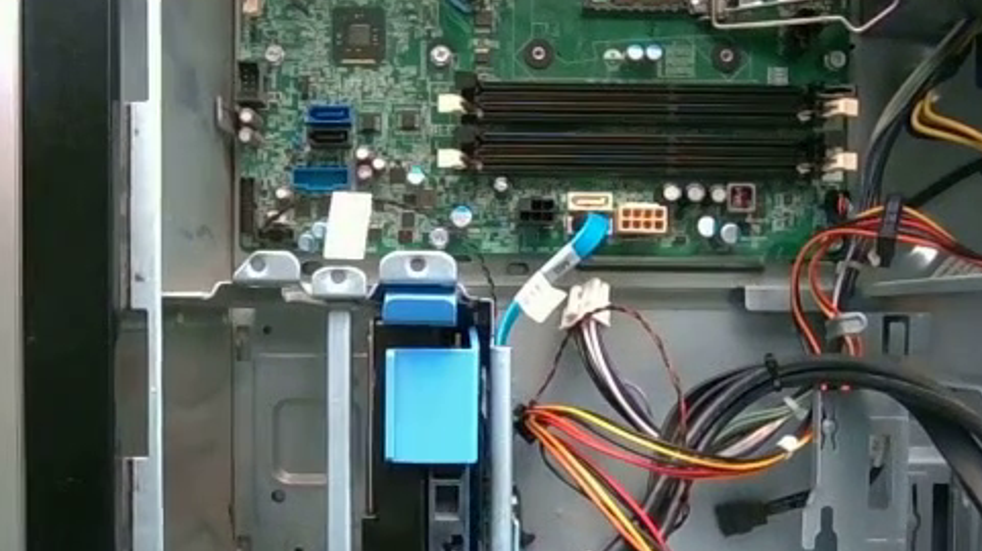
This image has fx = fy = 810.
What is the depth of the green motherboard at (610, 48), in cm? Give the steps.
Physical size ≈ 24.2 cm
Opposite edges: (240, 42), (849, 53)
Size in the image = √((849 - 240)² + (53 - 42)²) = 609 px
Distance from the camera = focal length × physical size / size in the image = 810 × 24.2 / 609 = 32.2 cm
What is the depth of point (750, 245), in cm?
32.3
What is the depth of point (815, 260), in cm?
30.6
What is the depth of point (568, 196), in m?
0.315
